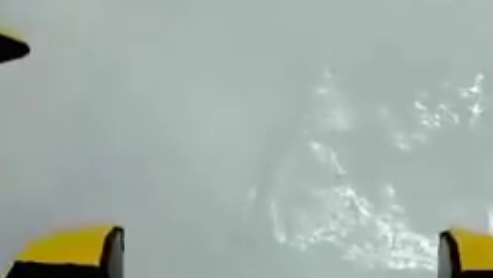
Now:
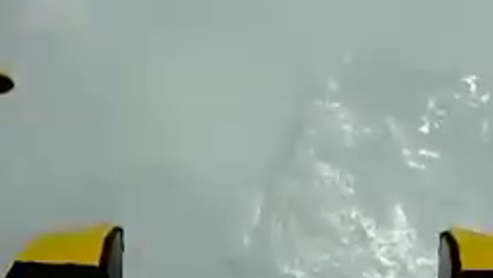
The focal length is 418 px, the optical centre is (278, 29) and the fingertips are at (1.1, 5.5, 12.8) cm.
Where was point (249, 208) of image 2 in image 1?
[246, 200]
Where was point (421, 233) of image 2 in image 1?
[413, 223]
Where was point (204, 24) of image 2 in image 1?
[207, 18]
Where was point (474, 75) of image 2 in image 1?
[468, 71]
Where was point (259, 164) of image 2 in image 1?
[255, 157]
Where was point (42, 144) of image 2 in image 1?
[47, 132]
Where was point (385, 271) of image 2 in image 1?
[380, 259]
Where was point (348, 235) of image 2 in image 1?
[344, 230]
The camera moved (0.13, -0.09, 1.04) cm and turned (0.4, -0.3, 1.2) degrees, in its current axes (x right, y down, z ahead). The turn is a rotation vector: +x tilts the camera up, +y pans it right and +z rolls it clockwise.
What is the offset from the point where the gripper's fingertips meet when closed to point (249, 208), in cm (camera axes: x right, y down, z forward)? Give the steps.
In image 1: (246, 200)
Lens distortion: too large to triangulate
Depth ≈ 21.3 cm
Right of the camera ≈ -1.6 cm
Down from the camera ≈ 9.8 cm
Offset = (right, down, depth) − fingertips = (-1.6, 9.8, 21.3) − (1.1, 5.5, 12.8) = (-2.7, 4.3, 8.5) cm
Is that point where the fingertips would close? no
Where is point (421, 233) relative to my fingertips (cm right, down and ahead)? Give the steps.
In image 1: (413, 223)
Lens distortion: too large to triangulate
Depth ≈ 18.4 cm
Right of the camera ≈ 7.2 cm
Down from the camera ≈ 10.3 cm
Offset = (right, down, depth) − fingertips = (7.2, 10.3, 18.4) − (1.1, 5.5, 12.8) = (6.1, 4.8, 5.6) cm
Is that point where the fingertips would close? no
